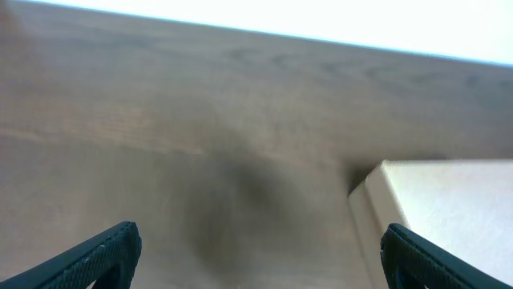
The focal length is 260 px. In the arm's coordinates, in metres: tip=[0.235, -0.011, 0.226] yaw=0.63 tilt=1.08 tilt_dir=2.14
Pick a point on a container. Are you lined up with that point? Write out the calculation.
Container: pixel (449, 209)
Spot straight below the gripper: below the image
Gap right in the image ≈ 0.217 m
Gap up in the image ≈ 0.073 m
Image right, in the arm's axes = (cos(yaw), sin(yaw)) = (cos(0.63), sin(0.63)) = (0.808, 0.589)
Image up, in the arm's axes = (-sin(yaw), cos(yaw)) = (-0.589, 0.808)
Move = gap right * image right + gap up * image up = 0.217 * (0.808, 0.589) + 0.073 * (-0.589, 0.808) = (0.132, 0.187) m
Target = tip + move = (0.235, -0.011) + (0.132, 0.187) = (0.367, 0.176) m
Distance to move = sqrt(0.132^2 + 0.187^2) = 0.229 m
Lined up (within 0.02 m)? 0.229 >= 0.02, so no
